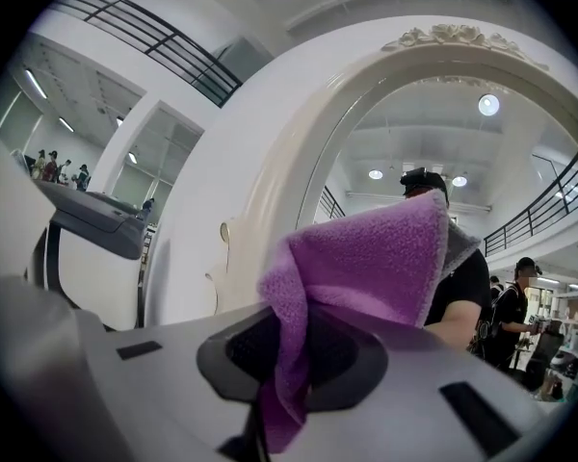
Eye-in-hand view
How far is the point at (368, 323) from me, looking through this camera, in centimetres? 6.1 centimetres
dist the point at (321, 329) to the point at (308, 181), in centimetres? 12.9 centimetres
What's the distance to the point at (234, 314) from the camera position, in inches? 3.1 inches
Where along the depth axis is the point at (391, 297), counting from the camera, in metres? 0.075 metres
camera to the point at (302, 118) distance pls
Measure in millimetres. 143 millimetres
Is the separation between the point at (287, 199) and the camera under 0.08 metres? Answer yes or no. no
